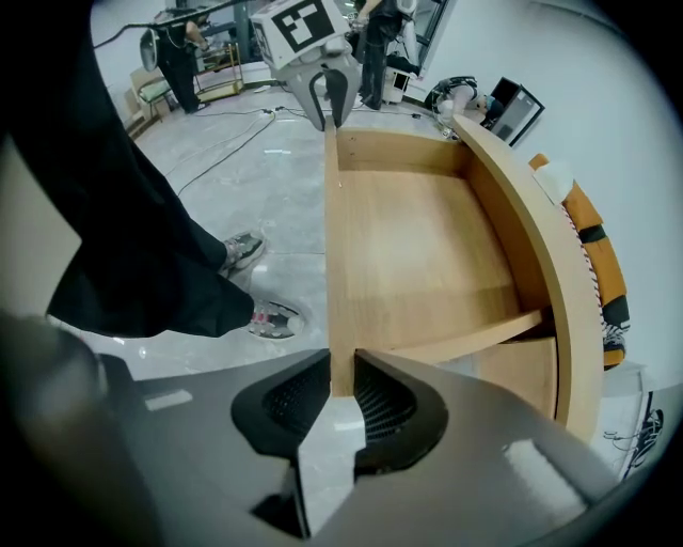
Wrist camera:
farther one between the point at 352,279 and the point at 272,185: point at 272,185
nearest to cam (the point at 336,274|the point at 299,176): point at 336,274
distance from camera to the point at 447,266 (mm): 185
